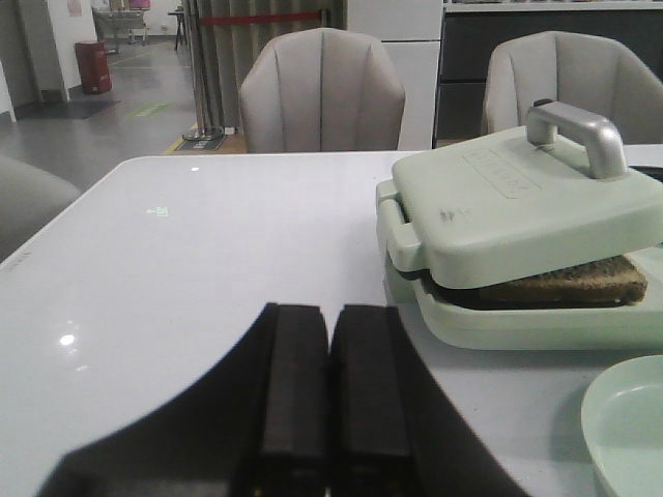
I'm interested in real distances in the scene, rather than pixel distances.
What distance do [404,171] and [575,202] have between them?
192mm

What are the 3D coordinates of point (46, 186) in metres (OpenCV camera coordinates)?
(-0.394, -0.053, 0.704)

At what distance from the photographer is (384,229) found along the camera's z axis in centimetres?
45.3

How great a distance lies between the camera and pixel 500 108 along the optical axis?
4.245 feet

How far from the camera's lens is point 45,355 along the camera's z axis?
409 mm

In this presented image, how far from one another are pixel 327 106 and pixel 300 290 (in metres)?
1.176

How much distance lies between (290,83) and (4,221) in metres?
1.018

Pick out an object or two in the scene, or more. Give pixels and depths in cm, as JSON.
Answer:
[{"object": "bread", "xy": [565, 282], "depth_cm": 35.1}]

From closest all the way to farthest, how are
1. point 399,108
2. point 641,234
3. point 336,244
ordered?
1. point 641,234
2. point 336,244
3. point 399,108

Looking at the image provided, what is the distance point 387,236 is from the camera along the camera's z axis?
426 millimetres

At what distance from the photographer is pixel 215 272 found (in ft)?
1.728

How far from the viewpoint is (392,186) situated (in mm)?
513

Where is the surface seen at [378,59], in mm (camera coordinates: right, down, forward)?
(137, -491, 1507)

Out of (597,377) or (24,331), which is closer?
(597,377)

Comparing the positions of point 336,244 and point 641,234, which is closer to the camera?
point 641,234

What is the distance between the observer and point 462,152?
20.18 inches

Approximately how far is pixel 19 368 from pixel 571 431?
40.2 cm

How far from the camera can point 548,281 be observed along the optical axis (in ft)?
1.157
